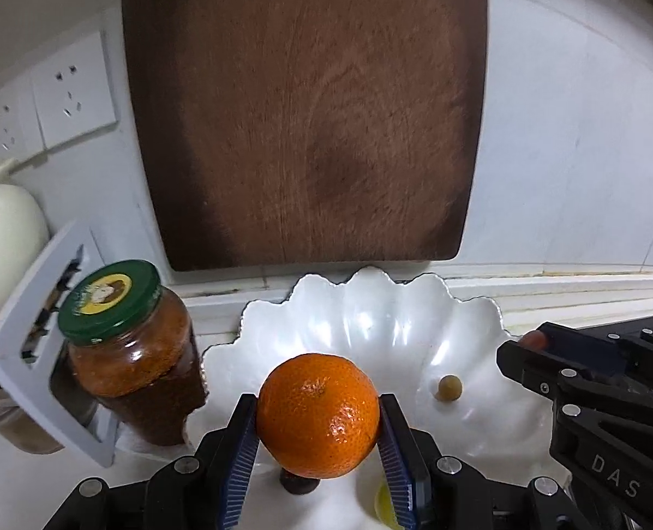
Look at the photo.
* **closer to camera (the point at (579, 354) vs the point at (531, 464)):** The point at (579, 354)
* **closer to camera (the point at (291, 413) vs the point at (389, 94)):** The point at (291, 413)
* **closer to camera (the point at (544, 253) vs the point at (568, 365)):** The point at (568, 365)
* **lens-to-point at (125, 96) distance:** 219 millimetres
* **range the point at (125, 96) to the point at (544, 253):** 469 millimetres
